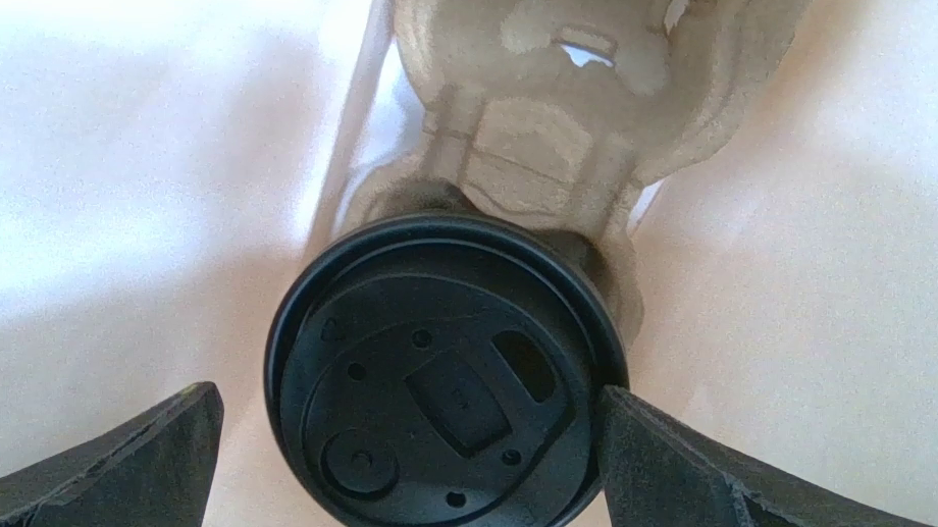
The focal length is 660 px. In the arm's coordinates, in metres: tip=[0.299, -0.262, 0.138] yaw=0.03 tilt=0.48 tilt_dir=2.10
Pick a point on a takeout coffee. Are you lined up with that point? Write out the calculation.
Takeout coffee: at (448, 410)
Spot straight below the gripper: (412, 398)
Offset right in the picture ~ 0.009 m
Offset up in the picture ~ -0.002 m
Picture right, in the arm's axes = (cos(yaw), sin(yaw)) = (cos(0.03), sin(0.03)) = (1.000, 0.030)
Picture up, in the arm's axes = (-sin(yaw), cos(yaw)) = (-0.030, 1.000)
Move = offset right * picture right + offset up * picture up = 0.009 * (1.000, 0.030) + (-0.002) * (-0.030, 1.000) = (0.009, -0.002) m
Target = tip + move = (0.299, -0.262) + (0.009, -0.002) = (0.308, -0.264) m
Distance to move = sqrt(0.009**2 + (-0.002)**2) = 0.009 m
Lined up (within 0.02 m)? 0.009 < 0.02, so yes
